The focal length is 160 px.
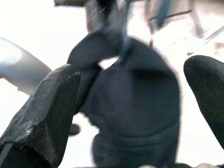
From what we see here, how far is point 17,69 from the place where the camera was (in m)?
0.309

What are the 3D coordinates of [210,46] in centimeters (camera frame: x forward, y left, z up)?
(109.0, -68.8, 26.4)

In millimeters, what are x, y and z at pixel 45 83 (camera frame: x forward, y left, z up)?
(75, 30, 0)

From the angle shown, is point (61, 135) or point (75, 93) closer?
point (61, 135)

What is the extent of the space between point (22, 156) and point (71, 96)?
3.3 cm

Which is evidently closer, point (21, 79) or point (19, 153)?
point (19, 153)

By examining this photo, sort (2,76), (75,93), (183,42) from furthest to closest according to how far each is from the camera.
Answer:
1. (183,42)
2. (2,76)
3. (75,93)

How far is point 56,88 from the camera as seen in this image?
6.7 cm

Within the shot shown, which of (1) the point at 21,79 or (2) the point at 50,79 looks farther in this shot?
(1) the point at 21,79

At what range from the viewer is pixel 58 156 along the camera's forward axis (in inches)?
2.69

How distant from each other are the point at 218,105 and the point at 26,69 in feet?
1.070

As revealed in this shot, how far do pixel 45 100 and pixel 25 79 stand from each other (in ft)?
0.959

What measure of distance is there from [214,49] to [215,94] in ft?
4.000

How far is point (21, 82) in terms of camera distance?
0.318m

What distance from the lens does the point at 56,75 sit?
80 millimetres

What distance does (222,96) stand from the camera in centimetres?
7.0

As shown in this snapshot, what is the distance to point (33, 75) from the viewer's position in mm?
323

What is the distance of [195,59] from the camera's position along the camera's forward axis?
9.2 centimetres

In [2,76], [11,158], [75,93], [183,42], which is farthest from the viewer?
[183,42]

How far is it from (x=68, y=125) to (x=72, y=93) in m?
0.016

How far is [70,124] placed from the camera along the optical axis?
0.088 meters

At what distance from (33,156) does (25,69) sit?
29.0 centimetres

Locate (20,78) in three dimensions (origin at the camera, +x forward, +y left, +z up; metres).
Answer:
(0.315, 0.176, 0.010)
